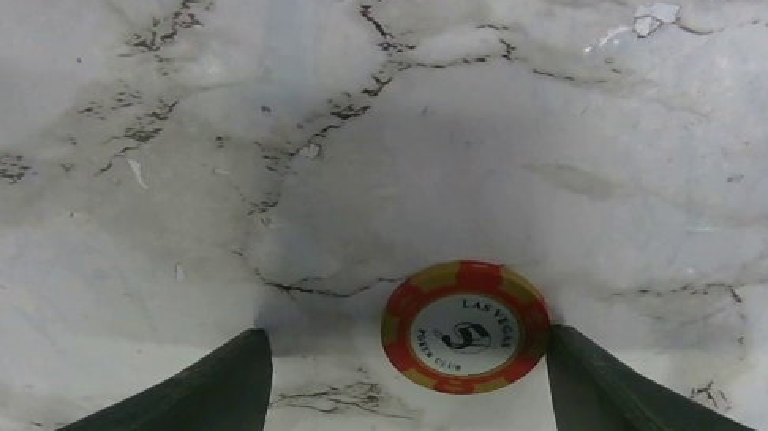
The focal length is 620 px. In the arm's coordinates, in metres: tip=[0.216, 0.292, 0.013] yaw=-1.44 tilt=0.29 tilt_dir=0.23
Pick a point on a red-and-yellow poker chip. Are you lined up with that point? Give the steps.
Red-and-yellow poker chip: pixel (466, 324)
Spot straight below the gripper: (408, 342)
Error right in the image ≈ 0.014 m
Error up in the image ≈ 0.006 m
Image right, in the arm's axes = (cos(yaw), sin(yaw)) = (cos(-1.44), sin(-1.44)) = (0.130, -0.991)
Image up, in the arm's axes = (-sin(yaw), cos(yaw)) = (0.991, 0.130)
Move = error right × image right + error up × image up = 0.014 × (0.130, -0.991) + 0.006 × (0.991, 0.130) = (0.008, -0.013) m
Goal = tip + move = (0.216, 0.292) + (0.008, -0.013) = (0.224, 0.279) m
Length of the move = √(0.008² + (-0.013)²) = 0.015 m
Lined up (within 0.02 m)? 0.015 < 0.02, so yes
